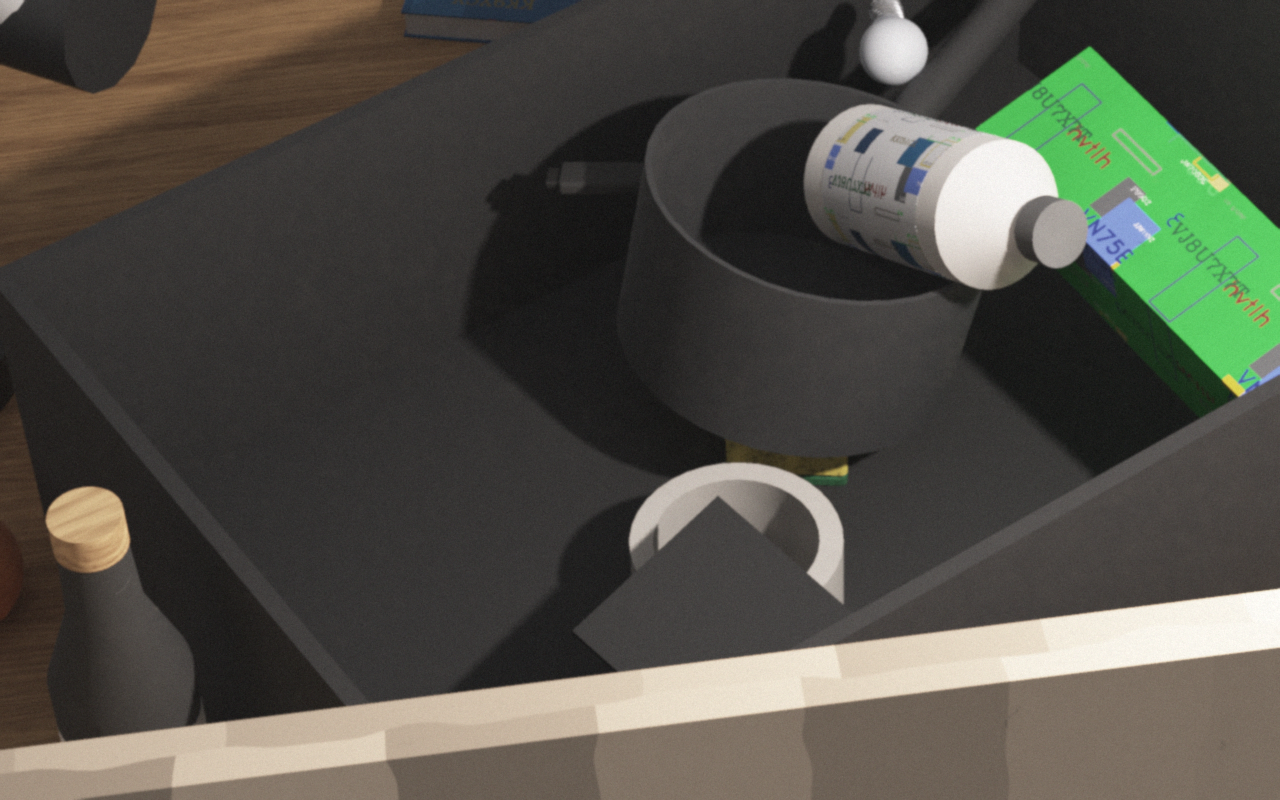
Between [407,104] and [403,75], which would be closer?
[407,104]

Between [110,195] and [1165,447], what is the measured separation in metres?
0.653

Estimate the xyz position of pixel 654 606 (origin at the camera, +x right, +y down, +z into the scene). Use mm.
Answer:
(6, 90, 1485)

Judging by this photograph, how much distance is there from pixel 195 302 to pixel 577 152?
216 mm

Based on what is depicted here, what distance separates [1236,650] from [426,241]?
2.653 feet

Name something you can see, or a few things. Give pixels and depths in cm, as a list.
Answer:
- pot (762, 225): 169.7 cm
- bottle (112, 632): 135.2 cm

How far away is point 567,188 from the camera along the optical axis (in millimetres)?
1617

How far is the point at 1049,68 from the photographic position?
1831 millimetres

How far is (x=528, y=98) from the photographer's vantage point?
164.5cm

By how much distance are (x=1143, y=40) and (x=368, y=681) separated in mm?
527

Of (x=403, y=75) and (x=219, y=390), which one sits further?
(x=403, y=75)

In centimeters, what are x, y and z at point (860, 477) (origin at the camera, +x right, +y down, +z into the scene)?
(10.6, 3.7, 163.8)

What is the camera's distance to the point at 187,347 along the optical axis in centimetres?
160.8

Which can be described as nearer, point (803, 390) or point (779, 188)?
point (803, 390)

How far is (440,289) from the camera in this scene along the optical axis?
1688mm

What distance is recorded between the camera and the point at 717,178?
65.62 inches

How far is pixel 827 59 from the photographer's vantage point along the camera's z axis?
1.760 metres

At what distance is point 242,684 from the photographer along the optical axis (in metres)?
1.452
